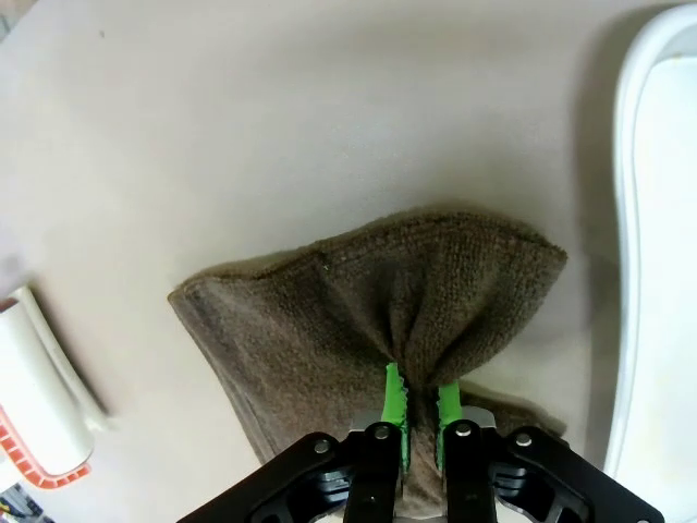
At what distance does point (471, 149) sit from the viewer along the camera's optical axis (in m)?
0.118

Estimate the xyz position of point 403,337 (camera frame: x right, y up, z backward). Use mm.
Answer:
(21, -22, -136)

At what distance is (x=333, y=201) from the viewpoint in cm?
13.5

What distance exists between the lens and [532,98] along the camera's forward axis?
0.107m

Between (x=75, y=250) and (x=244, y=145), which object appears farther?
(x=75, y=250)

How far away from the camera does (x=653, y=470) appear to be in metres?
0.157

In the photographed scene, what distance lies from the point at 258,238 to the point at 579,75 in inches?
5.00

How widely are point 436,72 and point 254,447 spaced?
18.8cm

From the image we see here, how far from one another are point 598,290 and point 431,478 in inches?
4.08

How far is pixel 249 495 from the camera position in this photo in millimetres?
81

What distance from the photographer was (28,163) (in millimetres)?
156

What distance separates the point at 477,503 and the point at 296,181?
0.366 ft

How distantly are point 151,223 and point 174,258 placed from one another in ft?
0.059

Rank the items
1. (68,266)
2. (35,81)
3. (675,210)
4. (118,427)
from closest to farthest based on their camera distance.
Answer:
(675,210), (35,81), (68,266), (118,427)

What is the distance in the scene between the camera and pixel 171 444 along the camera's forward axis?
21.9 cm

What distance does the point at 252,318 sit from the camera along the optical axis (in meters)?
0.154

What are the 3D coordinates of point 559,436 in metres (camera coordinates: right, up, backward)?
(0.102, -0.076, -0.157)

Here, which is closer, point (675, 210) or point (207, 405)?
point (675, 210)

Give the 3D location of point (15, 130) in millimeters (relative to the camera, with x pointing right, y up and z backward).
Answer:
(-174, 76, -149)

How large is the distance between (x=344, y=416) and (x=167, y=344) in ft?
0.307

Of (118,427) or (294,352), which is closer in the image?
(294,352)

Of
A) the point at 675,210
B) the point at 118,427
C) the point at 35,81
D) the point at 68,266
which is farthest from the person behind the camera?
the point at 118,427

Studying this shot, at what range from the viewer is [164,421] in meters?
0.210
